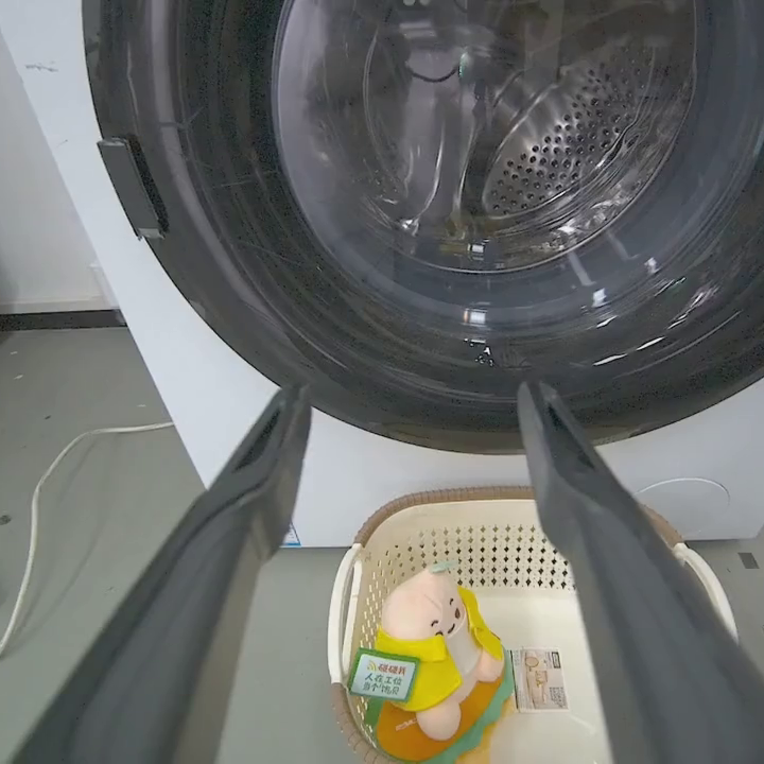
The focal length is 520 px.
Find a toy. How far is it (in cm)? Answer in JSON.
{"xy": [434, 629], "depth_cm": 41.4}
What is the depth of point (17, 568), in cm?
65.6
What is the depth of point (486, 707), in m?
0.439
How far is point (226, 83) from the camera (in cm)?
29.9
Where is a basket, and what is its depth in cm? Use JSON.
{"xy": [471, 526], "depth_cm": 52.7}
